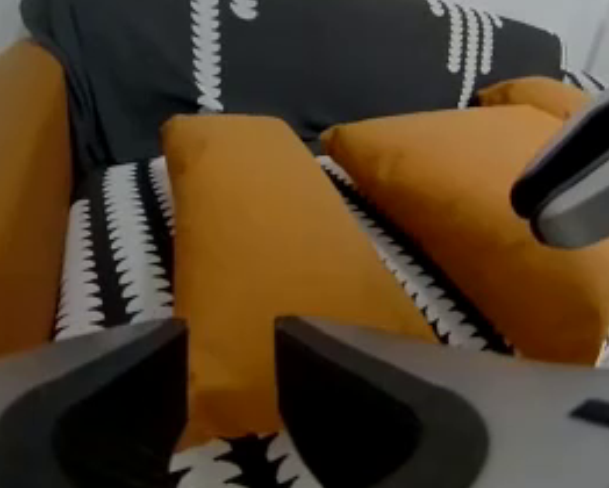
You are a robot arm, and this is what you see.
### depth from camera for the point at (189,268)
23.5 centimetres.

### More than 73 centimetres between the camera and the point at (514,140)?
No.

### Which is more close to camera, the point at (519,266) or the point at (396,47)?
The point at (519,266).

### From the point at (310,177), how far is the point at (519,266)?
20.3 centimetres.

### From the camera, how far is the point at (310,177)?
31.0 centimetres.

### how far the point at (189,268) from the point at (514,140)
47.1 centimetres.

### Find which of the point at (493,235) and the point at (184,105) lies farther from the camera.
The point at (184,105).

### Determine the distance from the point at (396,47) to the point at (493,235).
48.4 centimetres.

